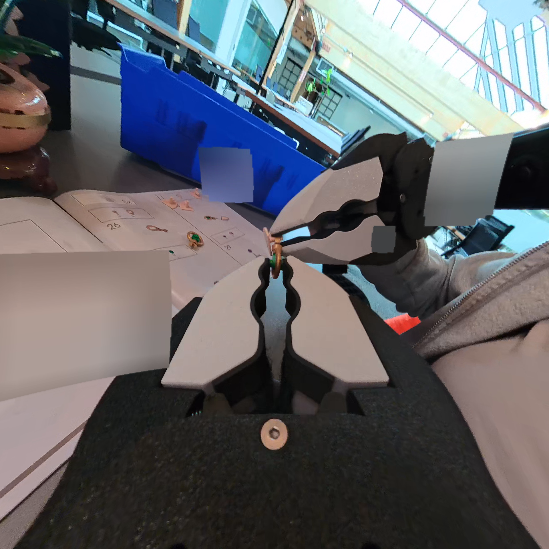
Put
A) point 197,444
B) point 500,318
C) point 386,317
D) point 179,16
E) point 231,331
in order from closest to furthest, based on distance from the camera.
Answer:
point 197,444 → point 231,331 → point 500,318 → point 386,317 → point 179,16

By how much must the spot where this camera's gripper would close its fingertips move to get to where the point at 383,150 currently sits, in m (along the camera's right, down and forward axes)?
(0.075, -0.076, 0.015)

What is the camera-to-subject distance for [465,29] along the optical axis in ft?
13.56

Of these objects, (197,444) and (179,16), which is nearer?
(197,444)

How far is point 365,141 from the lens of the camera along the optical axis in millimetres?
151

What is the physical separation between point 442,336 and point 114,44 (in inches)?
127.41

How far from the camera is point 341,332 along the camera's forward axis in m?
0.08

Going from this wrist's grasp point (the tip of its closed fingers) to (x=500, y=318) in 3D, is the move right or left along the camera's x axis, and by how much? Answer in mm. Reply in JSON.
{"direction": "right", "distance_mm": 214}

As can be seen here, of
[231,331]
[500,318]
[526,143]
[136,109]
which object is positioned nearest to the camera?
[231,331]

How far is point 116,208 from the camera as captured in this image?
218 millimetres

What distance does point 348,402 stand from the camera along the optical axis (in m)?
0.06

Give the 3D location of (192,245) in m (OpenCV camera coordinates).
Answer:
(-0.085, -0.031, 0.241)

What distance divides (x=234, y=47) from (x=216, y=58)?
296.1 cm

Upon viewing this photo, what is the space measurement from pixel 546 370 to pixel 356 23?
6869mm

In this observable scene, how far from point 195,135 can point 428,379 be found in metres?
0.34

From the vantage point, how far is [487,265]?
0.28 meters

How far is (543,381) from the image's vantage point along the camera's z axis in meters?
0.17

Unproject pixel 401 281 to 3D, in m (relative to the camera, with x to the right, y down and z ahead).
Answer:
(0.172, 0.010, 0.313)

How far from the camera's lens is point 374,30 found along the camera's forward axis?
457.5cm

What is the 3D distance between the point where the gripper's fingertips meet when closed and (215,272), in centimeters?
10.7

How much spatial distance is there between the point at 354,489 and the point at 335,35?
23.651 feet

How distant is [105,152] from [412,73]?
6.74 metres

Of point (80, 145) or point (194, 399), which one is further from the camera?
point (80, 145)

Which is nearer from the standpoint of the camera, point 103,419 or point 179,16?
point 103,419

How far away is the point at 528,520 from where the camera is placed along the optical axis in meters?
0.13

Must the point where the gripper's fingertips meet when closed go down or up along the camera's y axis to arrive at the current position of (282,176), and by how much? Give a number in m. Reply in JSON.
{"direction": "up", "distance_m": 0.139}

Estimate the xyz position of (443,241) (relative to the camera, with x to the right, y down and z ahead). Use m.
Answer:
(2.591, -0.505, 3.522)
